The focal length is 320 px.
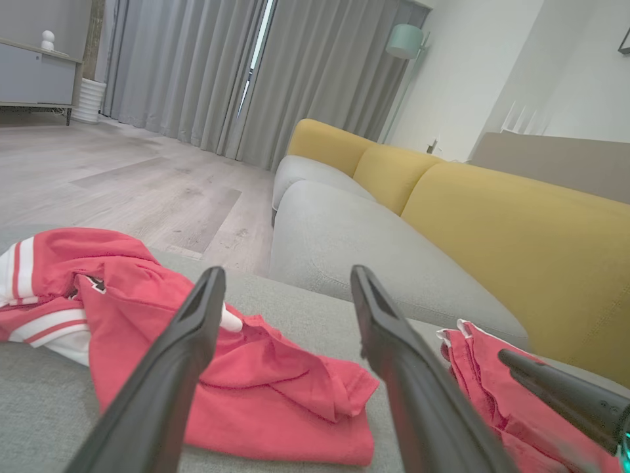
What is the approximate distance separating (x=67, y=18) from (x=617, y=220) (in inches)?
138.74

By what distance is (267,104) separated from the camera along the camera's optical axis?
11.165ft

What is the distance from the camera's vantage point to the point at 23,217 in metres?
0.989

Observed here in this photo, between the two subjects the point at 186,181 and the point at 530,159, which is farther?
the point at 186,181

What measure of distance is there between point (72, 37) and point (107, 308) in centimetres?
340.7

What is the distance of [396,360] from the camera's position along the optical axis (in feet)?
0.259

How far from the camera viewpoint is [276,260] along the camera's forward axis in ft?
2.959

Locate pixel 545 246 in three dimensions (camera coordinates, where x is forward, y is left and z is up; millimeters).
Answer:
(858, -584, -25)

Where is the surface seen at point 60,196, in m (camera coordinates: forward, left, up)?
(1.228, 1.049, 0.170)

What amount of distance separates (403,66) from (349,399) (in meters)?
3.809

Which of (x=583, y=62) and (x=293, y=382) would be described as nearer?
(x=293, y=382)

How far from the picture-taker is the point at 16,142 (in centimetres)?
159.8

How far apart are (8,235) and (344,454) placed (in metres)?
0.412

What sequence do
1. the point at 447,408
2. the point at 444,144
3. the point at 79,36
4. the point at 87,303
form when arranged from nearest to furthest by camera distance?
the point at 447,408
the point at 87,303
the point at 444,144
the point at 79,36

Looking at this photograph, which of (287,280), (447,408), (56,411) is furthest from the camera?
(287,280)

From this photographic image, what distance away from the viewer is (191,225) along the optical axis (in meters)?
1.447

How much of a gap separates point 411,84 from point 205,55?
203.6 centimetres

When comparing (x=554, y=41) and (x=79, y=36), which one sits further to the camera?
(x=79, y=36)

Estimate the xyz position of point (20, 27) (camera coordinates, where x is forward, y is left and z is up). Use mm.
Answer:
(1969, 1990, 1428)

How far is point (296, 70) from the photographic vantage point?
3.332 m

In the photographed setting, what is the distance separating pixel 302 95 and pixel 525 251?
300.8 centimetres

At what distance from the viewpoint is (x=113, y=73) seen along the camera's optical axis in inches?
122.27

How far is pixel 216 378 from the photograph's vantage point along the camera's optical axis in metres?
0.210
